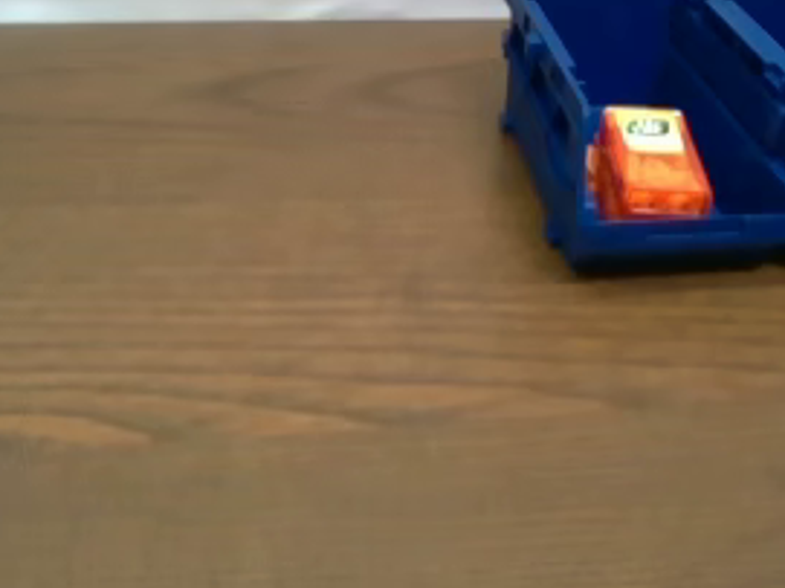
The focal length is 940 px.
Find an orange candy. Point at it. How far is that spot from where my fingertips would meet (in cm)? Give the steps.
Where the fingertips would meet: pixel (419, 506), depth: about 9.6 cm
Orange candy: pixel (647, 175), depth: about 38.9 cm
Forward = object depth - fingertip depth = 38.9 - 9.6 = 29.3 cm
Right of the fingertips: about 9.5 cm
Down from the fingertips: about -2.9 cm
Total distance = sqrt(forward^2 + right^2 + down^2) = sqrt(29.3^2 + 9.5^2 + (-2.9)^2) = 30.9 cm
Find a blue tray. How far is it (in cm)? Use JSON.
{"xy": [731, 44], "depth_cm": 42.8}
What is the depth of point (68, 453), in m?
0.31
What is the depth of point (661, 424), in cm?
33.6
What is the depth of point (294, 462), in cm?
31.5
